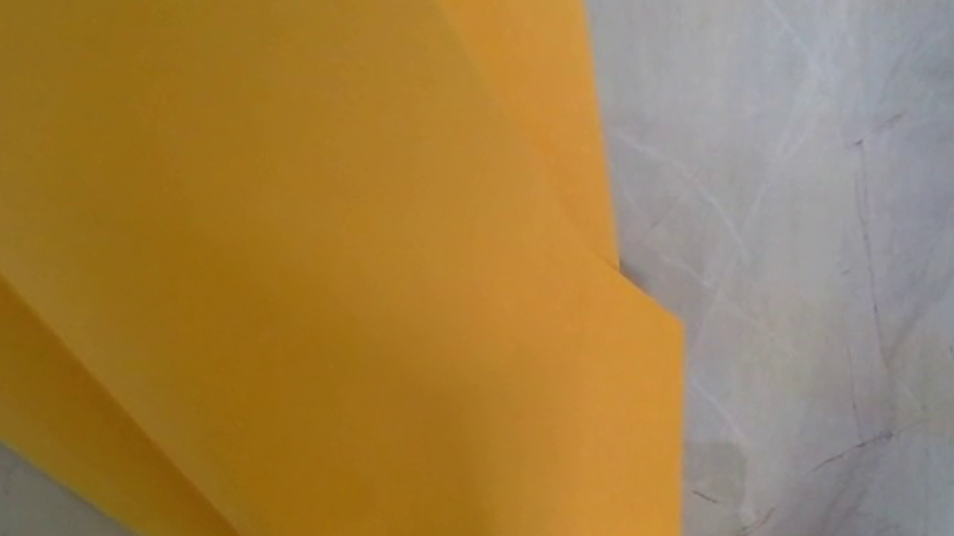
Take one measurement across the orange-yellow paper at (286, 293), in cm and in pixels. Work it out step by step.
Physical size ~ 4.4 cm
Edges: (137, 427), (503, 100)
Size in pixels = sqrt((503 - 137)**2 + (427 - 100)**2) = 491 px
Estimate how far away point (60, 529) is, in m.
0.062
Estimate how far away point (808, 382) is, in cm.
12.2
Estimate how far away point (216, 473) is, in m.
0.070
